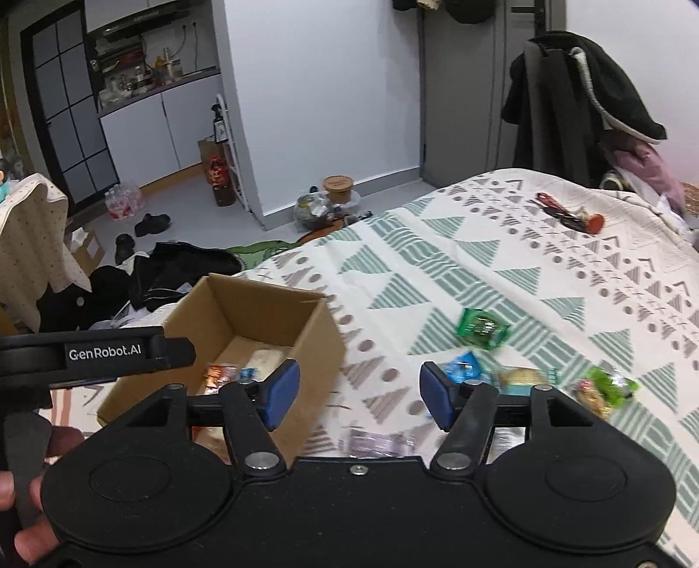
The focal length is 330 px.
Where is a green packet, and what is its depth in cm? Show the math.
Pixel: (481, 328)
Opposite edges: (477, 347), (489, 312)
Size in the image = √((489 - 477)² + (347 - 312)²) = 37 px
True size ≈ 4.1 cm
Depth = focal length × true size / size in the image = 330 × 4.1 / 37 = 36.6 cm
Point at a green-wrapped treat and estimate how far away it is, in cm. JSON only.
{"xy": [607, 387], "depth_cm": 24.7}
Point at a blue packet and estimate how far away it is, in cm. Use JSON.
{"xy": [463, 369], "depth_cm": 30.1}
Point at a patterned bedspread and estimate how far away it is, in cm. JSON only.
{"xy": [481, 271], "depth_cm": 43.7}
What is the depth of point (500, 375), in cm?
29.7
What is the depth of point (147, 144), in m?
1.859
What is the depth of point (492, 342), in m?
0.325
